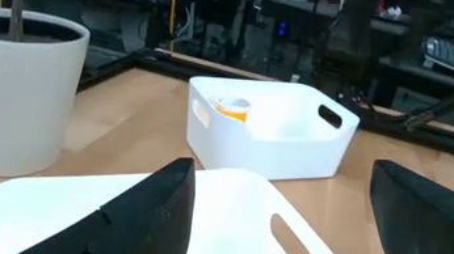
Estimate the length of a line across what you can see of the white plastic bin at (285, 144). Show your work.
True size ≈ 20.3 cm
Opposite edges: (188, 125), (351, 136)
Size in the image = √((351 − 188)² + (136 − 125)²) = 163 px
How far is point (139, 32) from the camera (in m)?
2.239
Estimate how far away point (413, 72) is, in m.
1.091
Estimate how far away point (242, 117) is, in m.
0.523
